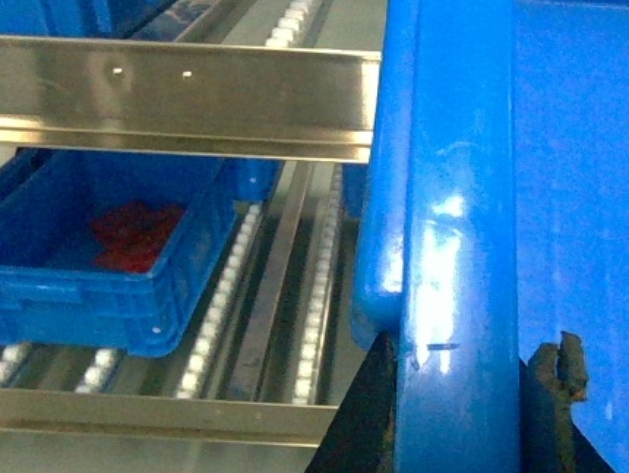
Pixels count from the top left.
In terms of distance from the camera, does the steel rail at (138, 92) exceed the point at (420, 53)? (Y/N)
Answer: Y.
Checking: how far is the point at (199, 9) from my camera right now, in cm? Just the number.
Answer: 57.0
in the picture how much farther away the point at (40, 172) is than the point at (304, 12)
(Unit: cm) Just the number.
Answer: 48.5
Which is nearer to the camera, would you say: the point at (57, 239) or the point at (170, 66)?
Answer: point at (170, 66)
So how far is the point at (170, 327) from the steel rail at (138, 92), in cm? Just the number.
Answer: 52.1
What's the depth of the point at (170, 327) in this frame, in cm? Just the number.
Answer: 94.7
